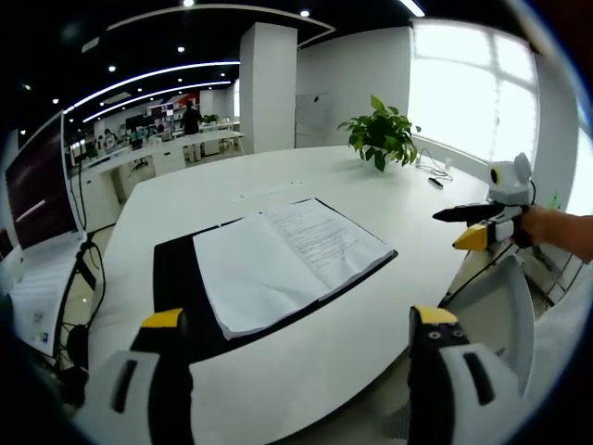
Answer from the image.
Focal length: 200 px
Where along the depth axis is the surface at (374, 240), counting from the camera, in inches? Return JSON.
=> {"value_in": 16.3}
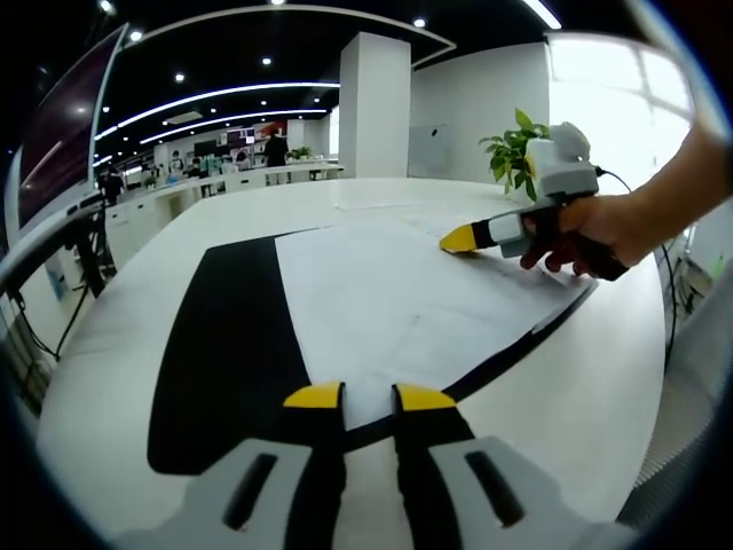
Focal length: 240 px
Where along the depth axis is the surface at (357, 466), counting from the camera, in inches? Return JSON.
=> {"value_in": 3.3}
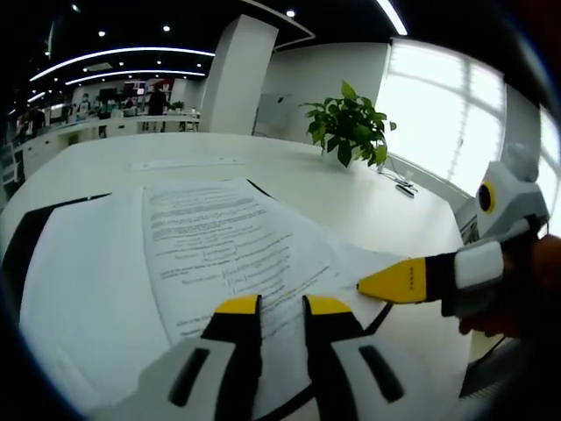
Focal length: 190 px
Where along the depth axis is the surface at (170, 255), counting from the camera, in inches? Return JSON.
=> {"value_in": 5.2}
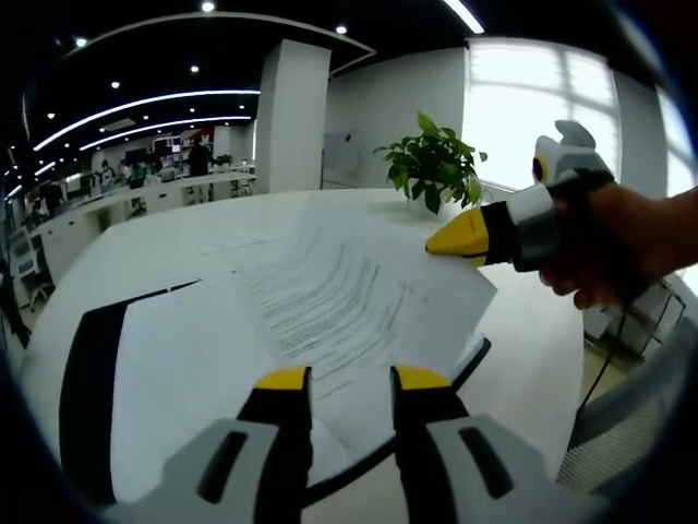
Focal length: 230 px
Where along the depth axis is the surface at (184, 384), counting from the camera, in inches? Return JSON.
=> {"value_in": 5.4}
